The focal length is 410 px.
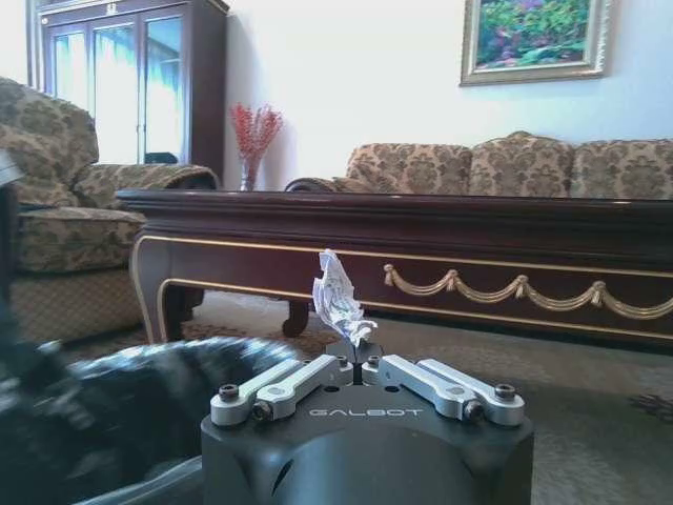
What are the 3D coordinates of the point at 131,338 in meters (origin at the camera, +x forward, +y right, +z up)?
(1.472, -0.717, -0.298)

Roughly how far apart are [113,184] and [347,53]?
1.917m

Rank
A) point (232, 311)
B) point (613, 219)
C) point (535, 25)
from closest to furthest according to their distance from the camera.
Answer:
point (613, 219), point (232, 311), point (535, 25)

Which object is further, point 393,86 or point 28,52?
point 28,52

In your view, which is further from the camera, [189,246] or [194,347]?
[189,246]

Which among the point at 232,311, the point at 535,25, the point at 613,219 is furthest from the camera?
the point at 535,25

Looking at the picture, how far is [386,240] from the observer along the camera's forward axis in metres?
0.737

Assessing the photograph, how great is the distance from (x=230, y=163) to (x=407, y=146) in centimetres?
149.7

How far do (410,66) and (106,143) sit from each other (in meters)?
2.392

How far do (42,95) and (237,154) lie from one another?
1611 millimetres

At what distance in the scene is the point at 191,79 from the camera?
2901 millimetres

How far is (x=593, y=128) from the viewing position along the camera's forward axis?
2.390m

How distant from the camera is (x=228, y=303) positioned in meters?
2.118

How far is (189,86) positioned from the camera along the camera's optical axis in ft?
9.526

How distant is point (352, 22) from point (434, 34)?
1.938ft

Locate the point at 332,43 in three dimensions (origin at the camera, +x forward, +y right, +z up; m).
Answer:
(2.929, 0.009, 1.515)

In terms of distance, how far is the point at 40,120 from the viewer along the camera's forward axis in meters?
1.715

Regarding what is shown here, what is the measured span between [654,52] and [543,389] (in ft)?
7.229

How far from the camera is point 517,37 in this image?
2493 millimetres

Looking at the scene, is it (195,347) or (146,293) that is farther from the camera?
(146,293)

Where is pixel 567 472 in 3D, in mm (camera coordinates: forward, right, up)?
(781, 452, -417)

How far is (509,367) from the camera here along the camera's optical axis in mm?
1362

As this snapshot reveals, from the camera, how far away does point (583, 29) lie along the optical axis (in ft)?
7.763
